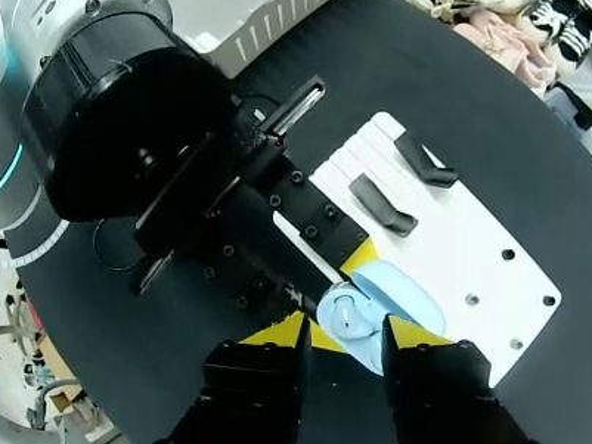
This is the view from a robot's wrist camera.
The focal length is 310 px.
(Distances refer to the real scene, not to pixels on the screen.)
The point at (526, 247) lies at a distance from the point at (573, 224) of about 8.2 cm.
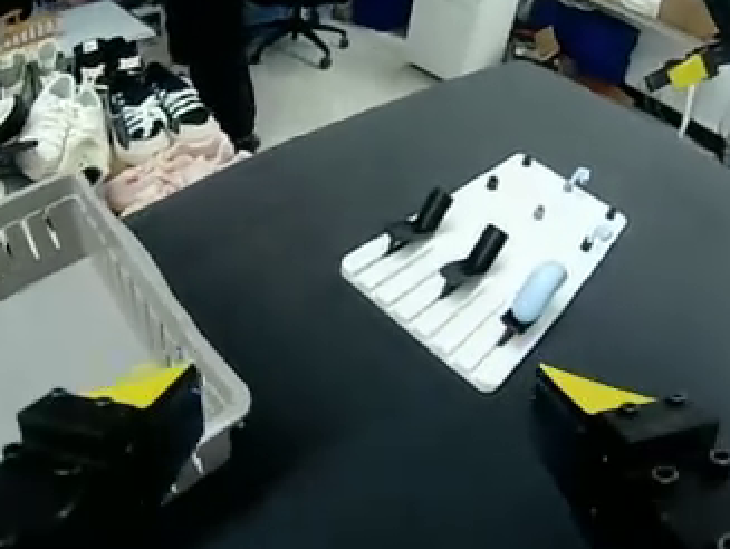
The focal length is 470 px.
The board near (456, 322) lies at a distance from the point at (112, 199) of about 61.5 cm.
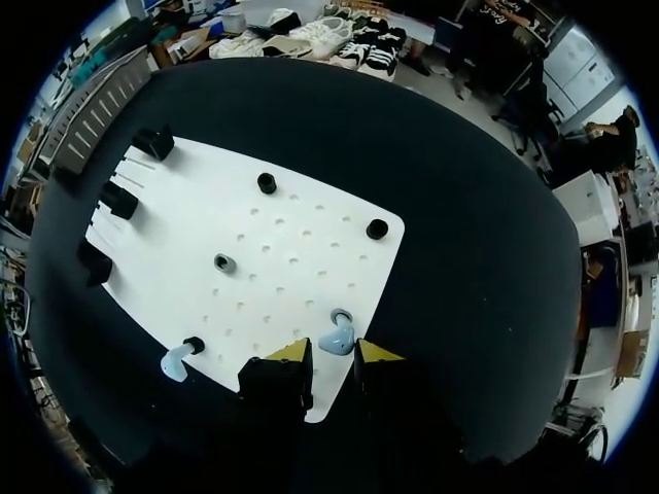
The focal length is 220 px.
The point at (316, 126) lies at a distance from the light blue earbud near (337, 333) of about 16.8 cm.
